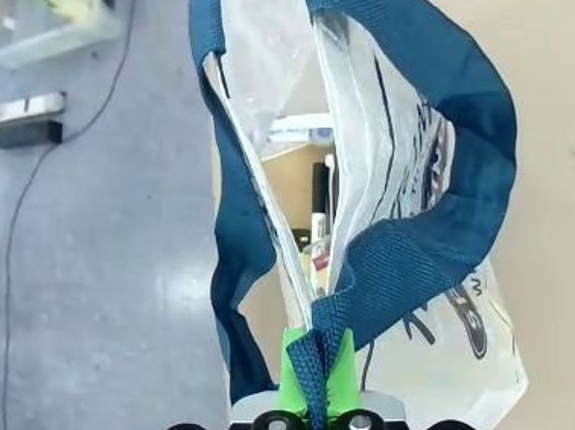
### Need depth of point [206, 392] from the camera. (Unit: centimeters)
~135.4 cm

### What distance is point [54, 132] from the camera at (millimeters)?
~1509 mm

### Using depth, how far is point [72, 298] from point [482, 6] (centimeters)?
~137.6 cm

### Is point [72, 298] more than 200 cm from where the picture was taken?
No

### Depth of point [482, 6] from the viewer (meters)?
~0.434 m

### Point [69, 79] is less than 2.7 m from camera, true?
Yes

